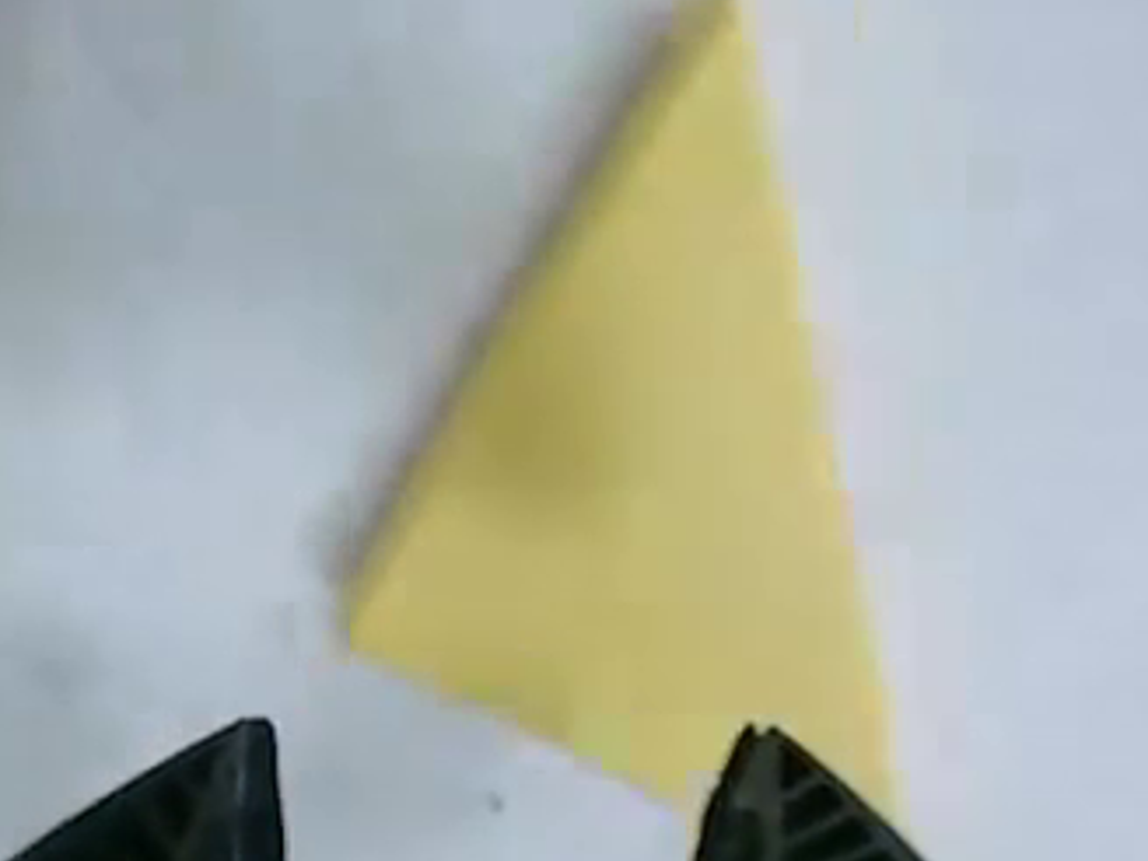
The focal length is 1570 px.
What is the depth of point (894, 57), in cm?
13.2
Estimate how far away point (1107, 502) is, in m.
0.150
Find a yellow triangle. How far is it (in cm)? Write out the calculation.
Position in the image: (610, 558)
Edges: (418, 464), (817, 388)
Apparent size = √((817 − 418)² + (464 − 388)²) = 406 px
Real size ≈ 3.8 cm
Distance = focal length × real size / apparent size = 1570 × 3.8 / 406 = 14.7 cm
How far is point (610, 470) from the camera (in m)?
0.151
